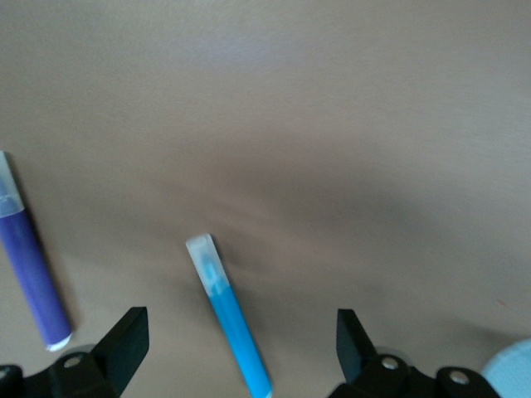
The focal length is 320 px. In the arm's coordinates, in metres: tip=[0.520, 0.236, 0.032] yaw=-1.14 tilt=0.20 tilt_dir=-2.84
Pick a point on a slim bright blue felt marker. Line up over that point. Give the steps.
Slim bright blue felt marker: pixel (228, 315)
Where the gripper would land: (251, 275)
Offset right in the picture ≈ -0.014 m
Offset up in the picture ≈ -0.024 m
Picture right, in the arm's axes = (cos(yaw), sin(yaw)) = (cos(-1.14), sin(-1.14)) = (0.418, -0.909)
Picture up, in the arm's axes = (-sin(yaw), cos(yaw)) = (0.909, 0.418)
Move = offset right × picture right + offset up × picture up = -0.014 × (0.418, -0.909) + (-0.024) × (0.909, 0.418) = (-0.028, 0.003) m
Target = tip + move = (0.520, 0.236) + (-0.028, 0.003) = (0.492, 0.239) m
Length of the move = √((-0.028)² + 0.003²) = 0.028 m
Lined up before moving (within 0.02 m)? 0.028 ≥ 0.02, so no
